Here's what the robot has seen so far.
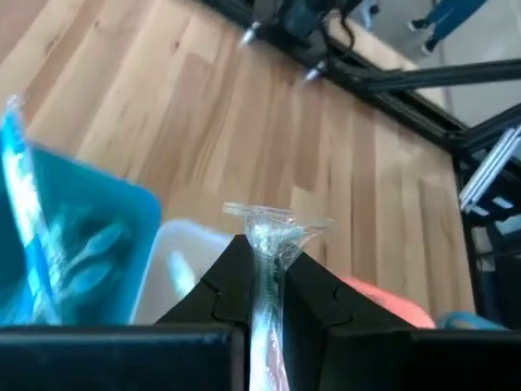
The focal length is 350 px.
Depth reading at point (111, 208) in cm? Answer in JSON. {"value_cm": 26.0}
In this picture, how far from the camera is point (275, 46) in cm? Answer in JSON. {"value_cm": 48.7}
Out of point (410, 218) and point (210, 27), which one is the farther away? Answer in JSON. {"value": "point (410, 218)"}
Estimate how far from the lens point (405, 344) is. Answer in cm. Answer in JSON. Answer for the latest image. {"value_cm": 3.8}
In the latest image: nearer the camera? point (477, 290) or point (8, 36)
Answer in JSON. {"value": "point (8, 36)"}
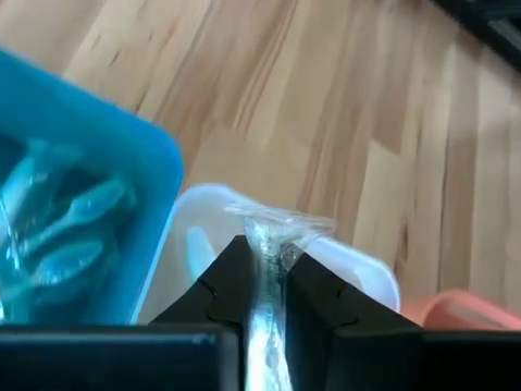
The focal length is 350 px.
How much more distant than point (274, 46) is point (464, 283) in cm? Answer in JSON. {"value_cm": 4.6}
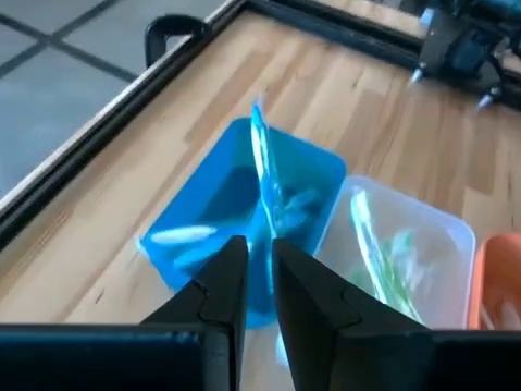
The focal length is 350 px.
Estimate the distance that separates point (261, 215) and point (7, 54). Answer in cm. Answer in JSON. {"value_cm": 200.6}
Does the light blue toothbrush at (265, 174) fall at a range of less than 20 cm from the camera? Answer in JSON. {"value": false}
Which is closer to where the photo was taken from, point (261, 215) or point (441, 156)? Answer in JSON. {"value": "point (261, 215)"}
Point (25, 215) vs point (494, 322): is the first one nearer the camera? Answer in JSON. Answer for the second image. {"value": true}
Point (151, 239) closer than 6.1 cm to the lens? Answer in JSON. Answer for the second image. {"value": false}
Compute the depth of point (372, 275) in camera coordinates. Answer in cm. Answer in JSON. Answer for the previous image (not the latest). {"value_cm": 18.5}
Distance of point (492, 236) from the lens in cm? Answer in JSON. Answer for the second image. {"value_cm": 35.1}
